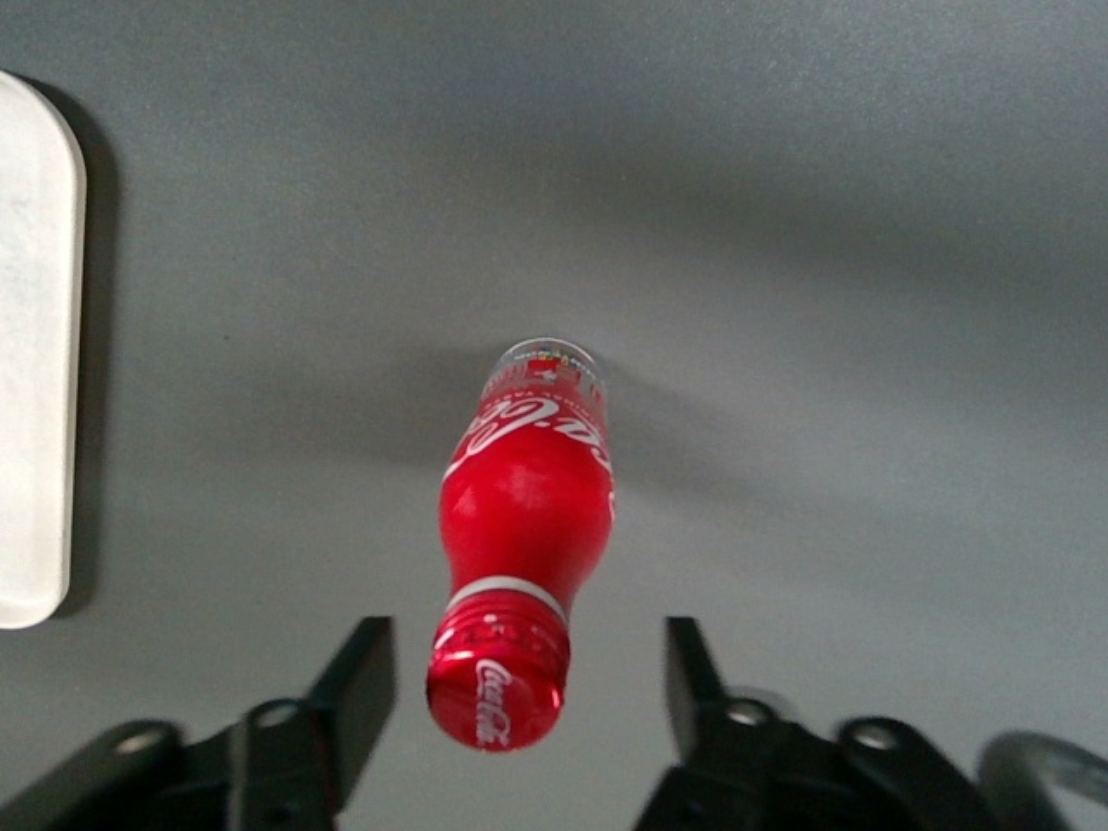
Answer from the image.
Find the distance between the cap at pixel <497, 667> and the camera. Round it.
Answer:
Somewhere near 5 in.
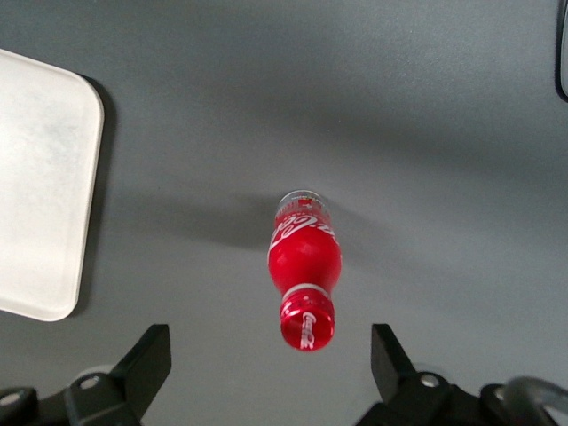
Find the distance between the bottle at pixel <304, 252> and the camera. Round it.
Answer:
Somewhere near 8 in.
